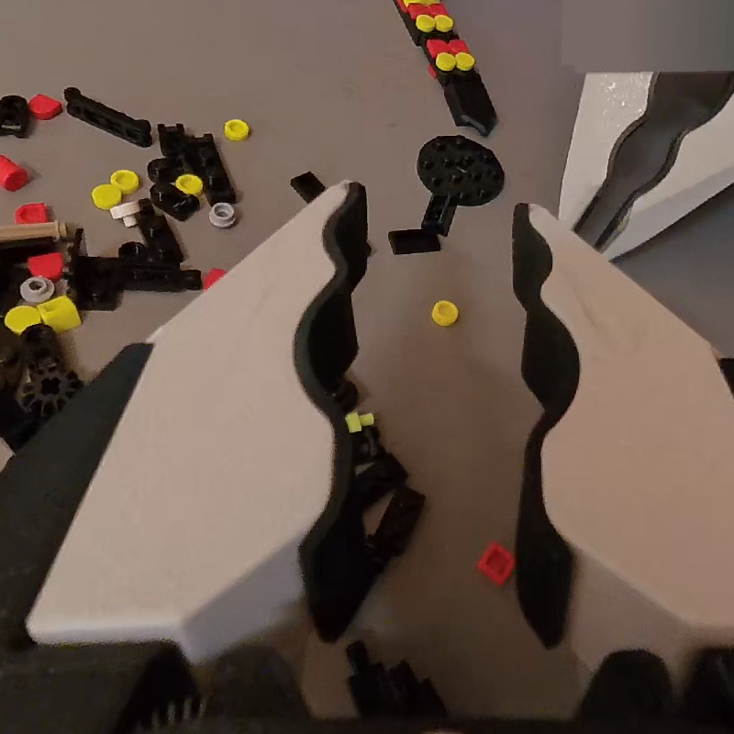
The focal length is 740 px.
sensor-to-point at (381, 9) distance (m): 0.30
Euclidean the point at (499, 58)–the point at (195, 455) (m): 0.27
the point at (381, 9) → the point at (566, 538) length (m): 0.28
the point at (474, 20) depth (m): 0.31
